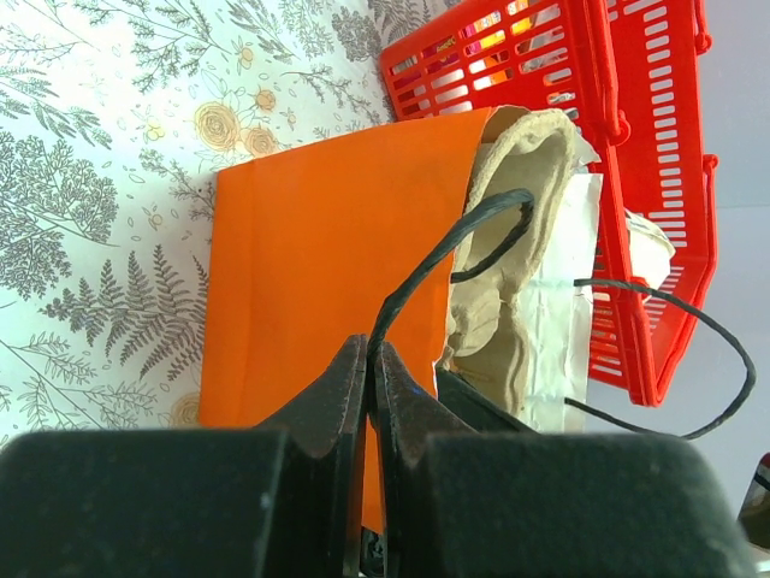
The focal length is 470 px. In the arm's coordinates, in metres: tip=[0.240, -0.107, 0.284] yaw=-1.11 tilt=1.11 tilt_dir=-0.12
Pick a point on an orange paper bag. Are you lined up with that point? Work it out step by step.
Orange paper bag: at (325, 223)
Spot straight below the gripper: (95, 310)
Offset right in the image ≈ 0.058 m
Offset up in the image ≈ 0.053 m
Image right, in the arm's axes = (cos(yaw), sin(yaw)) = (cos(-1.11), sin(-1.11)) = (0.445, -0.896)
Image up, in the arm's axes = (-sin(yaw), cos(yaw)) = (0.896, 0.445)
Move = offset right * image right + offset up * image up = 0.058 * (0.445, -0.896) + 0.053 * (0.896, 0.445) = (0.073, -0.028) m
New position = tip + move = (0.240, -0.107) + (0.073, -0.028) = (0.313, -0.135) m
Distance to move = sqrt(0.073^2 + (-0.028)^2) = 0.078 m
Lined up (within 0.02 m)? 0.078 >= 0.02, so no
